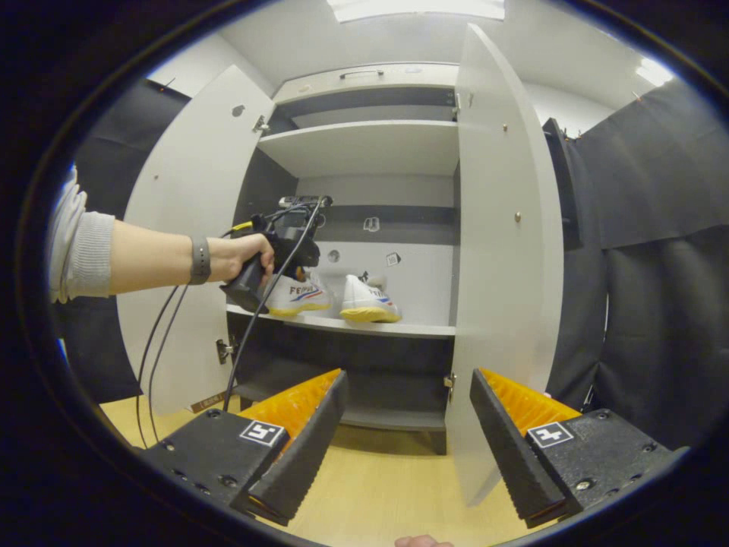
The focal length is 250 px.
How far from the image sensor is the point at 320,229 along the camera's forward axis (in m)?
0.729

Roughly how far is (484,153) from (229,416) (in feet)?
1.088

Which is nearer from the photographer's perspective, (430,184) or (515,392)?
(515,392)

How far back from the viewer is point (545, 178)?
11.0 cm

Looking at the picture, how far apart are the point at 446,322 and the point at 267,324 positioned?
0.488m

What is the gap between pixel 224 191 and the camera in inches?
16.75

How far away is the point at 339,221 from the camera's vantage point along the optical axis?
2.351 feet

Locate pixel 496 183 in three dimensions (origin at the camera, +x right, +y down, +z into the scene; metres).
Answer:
(0.121, -0.100, 0.192)

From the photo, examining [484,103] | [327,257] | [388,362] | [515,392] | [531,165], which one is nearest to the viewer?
[515,392]

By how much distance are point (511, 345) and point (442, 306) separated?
0.498 metres

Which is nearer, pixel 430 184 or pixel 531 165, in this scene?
pixel 531 165

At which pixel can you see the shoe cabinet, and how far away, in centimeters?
(368, 152), 55.3 centimeters

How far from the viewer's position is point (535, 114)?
0.111 meters

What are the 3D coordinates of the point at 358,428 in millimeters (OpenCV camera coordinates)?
(-35, 423, 480)

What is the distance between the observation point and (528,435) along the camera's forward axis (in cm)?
5.3

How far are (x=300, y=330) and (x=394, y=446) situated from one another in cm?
43.9

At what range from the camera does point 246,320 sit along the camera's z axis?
1.714 feet

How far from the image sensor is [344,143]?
51.1 centimetres
